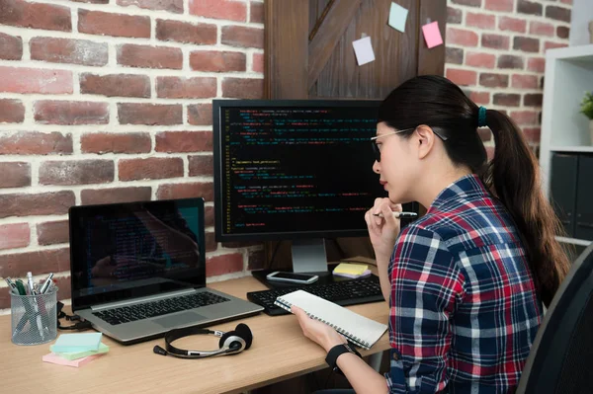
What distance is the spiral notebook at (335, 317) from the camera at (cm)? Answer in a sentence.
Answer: The spiral notebook at (335, 317) lies at roughly 179.8 cm from the camera.
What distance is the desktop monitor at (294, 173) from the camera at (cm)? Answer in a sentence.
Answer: The desktop monitor at (294, 173) lies at roughly 208.3 cm from the camera.
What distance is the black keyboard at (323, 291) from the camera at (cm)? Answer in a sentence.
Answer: The black keyboard at (323, 291) lies at roughly 197.2 cm from the camera.
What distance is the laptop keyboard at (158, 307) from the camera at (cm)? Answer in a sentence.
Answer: The laptop keyboard at (158, 307) lies at roughly 187.1 cm from the camera.
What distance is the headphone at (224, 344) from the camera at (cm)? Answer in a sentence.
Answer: The headphone at (224, 344) lies at roughly 167.5 cm from the camera.
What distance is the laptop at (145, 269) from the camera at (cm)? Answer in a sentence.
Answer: The laptop at (145, 269) lies at roughly 192.2 cm from the camera.
